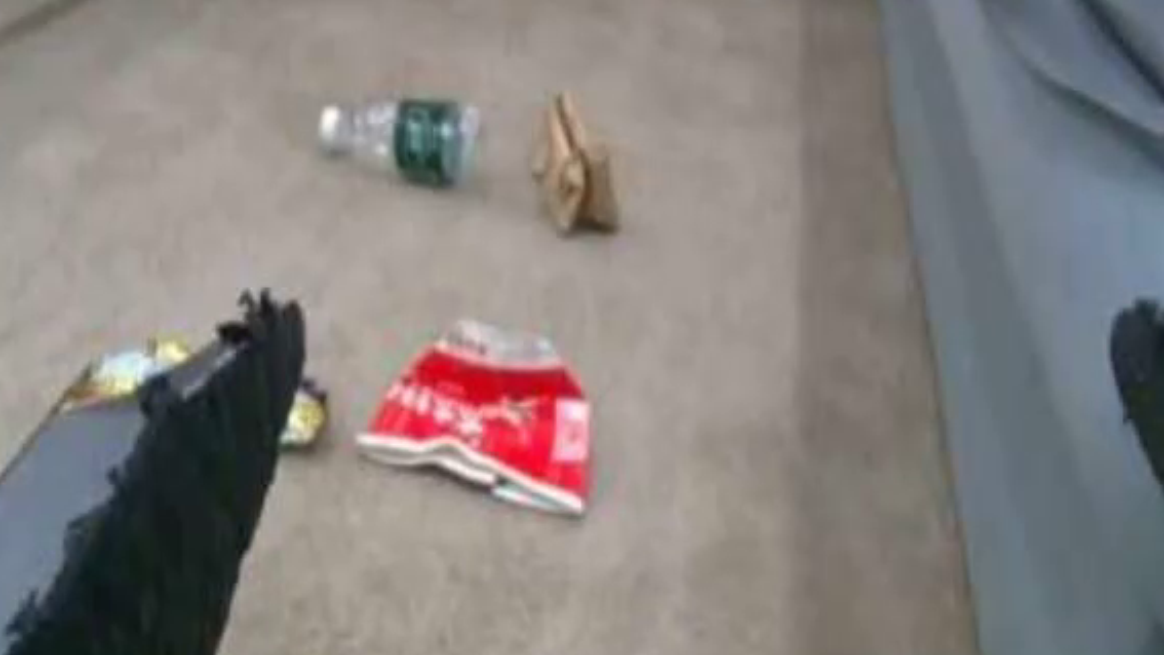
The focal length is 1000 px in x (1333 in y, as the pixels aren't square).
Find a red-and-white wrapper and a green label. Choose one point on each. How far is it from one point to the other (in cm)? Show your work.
Red-and-white wrapper: pixel (489, 411), depth: about 74.3 cm
Green label: pixel (428, 124), depth: about 101.7 cm
Difference across the image: about 23.0 cm
Depth difference = 101.7 - 74.3 = 27.4 cm
Distance = sqrt(difference across the image^2 + depth difference^2) = sqrt(23.0^2 + 27.4^2) = 35.8 cm
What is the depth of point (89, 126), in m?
1.06
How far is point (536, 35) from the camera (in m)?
1.43
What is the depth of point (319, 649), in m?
0.60
